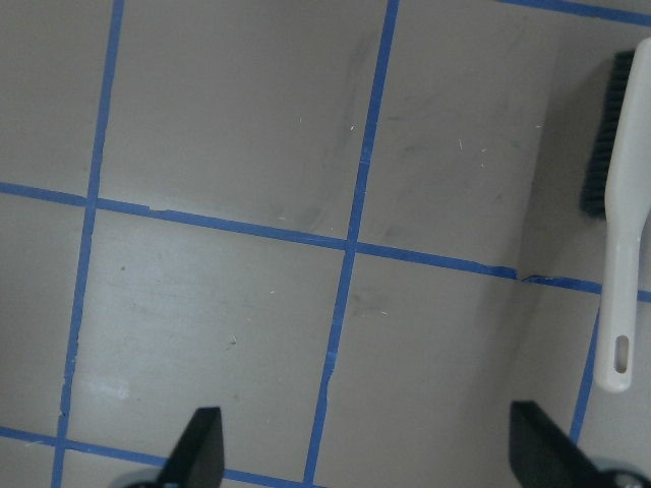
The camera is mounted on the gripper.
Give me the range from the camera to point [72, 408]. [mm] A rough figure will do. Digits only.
456
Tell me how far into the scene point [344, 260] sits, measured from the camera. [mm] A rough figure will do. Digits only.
435
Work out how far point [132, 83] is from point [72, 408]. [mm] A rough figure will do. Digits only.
314
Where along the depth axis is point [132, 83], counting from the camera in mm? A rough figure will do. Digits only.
426
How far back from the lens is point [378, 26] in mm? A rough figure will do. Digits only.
415
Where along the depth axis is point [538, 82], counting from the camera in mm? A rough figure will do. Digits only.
414
